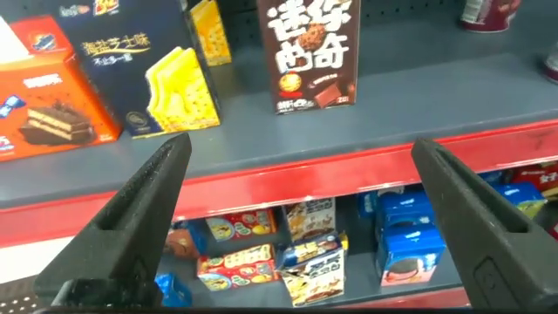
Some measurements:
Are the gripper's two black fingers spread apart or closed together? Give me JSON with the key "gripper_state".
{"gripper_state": "spread apart"}

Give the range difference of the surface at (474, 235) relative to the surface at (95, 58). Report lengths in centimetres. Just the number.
-17.8

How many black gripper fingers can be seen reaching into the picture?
Two black gripper fingers can be seen.

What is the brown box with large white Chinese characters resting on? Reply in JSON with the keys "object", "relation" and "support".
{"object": "brown box with white Chinese characters", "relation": "on", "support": "grey upper shelf"}

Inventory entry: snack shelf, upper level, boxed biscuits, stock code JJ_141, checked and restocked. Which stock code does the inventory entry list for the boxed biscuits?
The stock code listed for the boxed biscuits is JJ_141.

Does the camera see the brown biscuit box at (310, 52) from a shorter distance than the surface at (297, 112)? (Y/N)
Y

